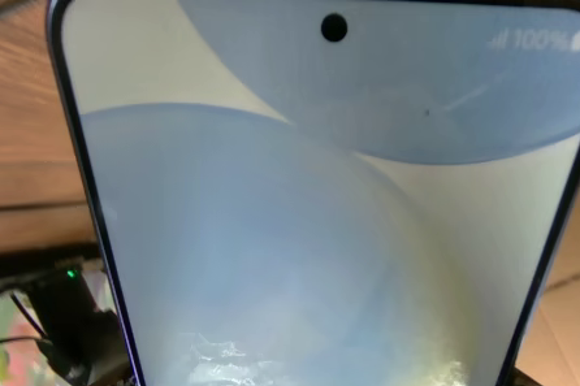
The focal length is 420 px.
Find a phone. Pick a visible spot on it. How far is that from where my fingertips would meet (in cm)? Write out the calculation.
Where the fingertips would meet: pixel (322, 384), depth ≈ 9.5 cm
Phone: pixel (334, 144), depth ≈ 6.3 cm
Ahead = object depth - fingertip depth = 6.3 - 9.5 = -3.2 cm
Right of the fingertips ≈ 0.2 cm
Down from the fingertips ≈ -4.7 cm
Total distance = √(ahead² + right² + down²) = √((-3.2)² + 0.2² + (-4.7)²) = 5.7 cm
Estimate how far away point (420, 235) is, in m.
0.07
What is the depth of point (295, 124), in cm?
6.1
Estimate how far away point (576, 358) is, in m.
0.90
